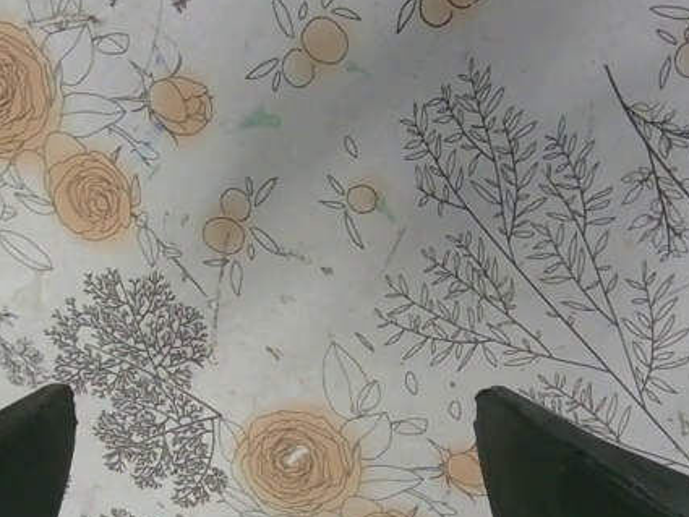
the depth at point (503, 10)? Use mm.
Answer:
It's roughly 186mm from the lens.
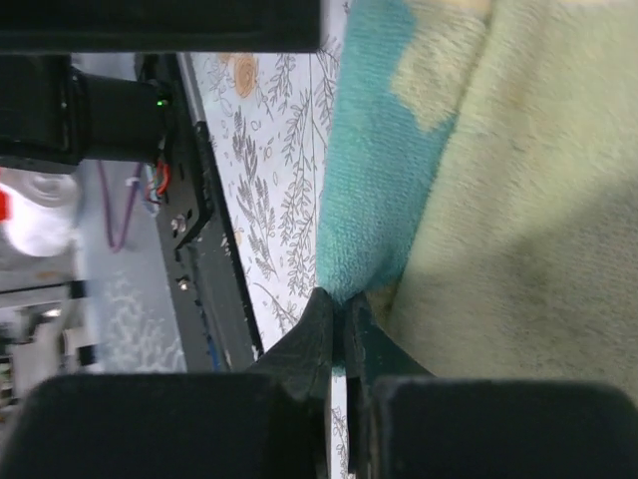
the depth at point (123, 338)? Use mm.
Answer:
It's roughly 537mm from the lens.
